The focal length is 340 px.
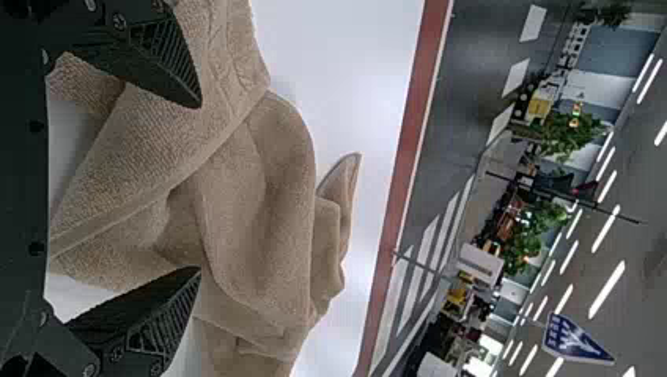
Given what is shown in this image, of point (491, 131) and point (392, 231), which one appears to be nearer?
point (392, 231)

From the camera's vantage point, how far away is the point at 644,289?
4.617 metres

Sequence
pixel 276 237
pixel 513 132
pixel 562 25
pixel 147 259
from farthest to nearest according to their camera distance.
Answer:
pixel 562 25 > pixel 513 132 > pixel 276 237 > pixel 147 259

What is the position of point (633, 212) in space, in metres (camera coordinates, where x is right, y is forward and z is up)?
(5.608, 6.314, -0.483)

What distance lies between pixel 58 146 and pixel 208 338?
25.2 centimetres

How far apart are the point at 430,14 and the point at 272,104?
258.4 cm

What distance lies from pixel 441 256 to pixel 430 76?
14.051ft

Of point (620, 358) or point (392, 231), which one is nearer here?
point (392, 231)

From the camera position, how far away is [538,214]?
1108.6 centimetres

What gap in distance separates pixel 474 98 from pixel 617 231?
4.933 meters

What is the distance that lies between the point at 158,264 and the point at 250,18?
202mm

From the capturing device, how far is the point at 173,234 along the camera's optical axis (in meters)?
0.271

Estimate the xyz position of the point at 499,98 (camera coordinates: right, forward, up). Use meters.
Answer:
(2.849, 5.825, 1.532)

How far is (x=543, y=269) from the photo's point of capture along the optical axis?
35.485 ft

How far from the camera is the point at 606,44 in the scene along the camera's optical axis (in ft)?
34.558

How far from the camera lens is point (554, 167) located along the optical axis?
939.8 cm

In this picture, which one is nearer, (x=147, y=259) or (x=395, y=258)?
(x=147, y=259)

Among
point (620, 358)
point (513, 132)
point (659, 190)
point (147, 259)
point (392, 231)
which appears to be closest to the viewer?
point (147, 259)

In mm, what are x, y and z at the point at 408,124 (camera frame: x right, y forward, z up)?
(628, 2870, 525)

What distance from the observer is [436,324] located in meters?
9.023

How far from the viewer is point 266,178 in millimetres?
322

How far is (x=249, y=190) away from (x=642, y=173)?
29.345ft

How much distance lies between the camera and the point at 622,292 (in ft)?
17.270
